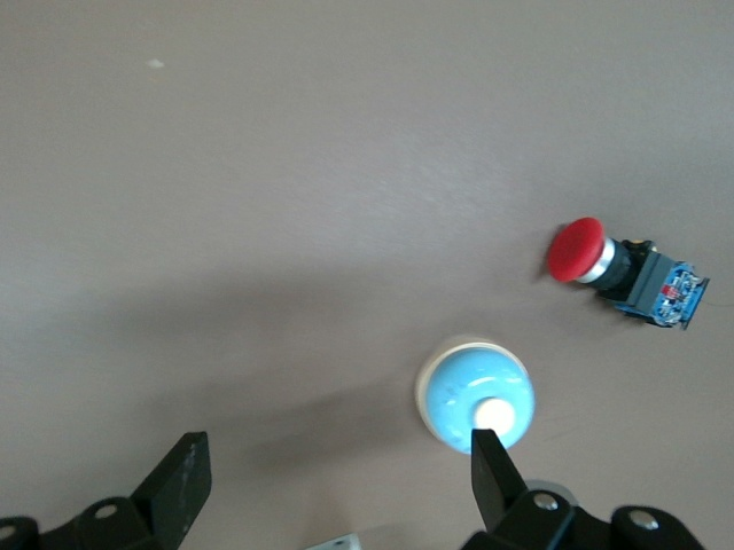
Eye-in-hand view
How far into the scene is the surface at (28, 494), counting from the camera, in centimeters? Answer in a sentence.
The distance from the camera to the surface at (28, 494) is 25 cm.
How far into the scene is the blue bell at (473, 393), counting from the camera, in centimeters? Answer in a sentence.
The distance from the camera to the blue bell at (473, 393) is 23 cm.
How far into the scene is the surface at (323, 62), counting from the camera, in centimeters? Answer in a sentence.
The distance from the camera to the surface at (323, 62) is 24 cm.
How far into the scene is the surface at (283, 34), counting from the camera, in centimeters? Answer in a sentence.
The distance from the camera to the surface at (283, 34) is 24 cm.
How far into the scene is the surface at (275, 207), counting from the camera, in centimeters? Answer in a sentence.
The distance from the camera to the surface at (275, 207) is 25 cm.
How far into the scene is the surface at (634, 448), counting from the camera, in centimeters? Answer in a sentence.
The distance from the camera to the surface at (634, 448) is 27 cm.
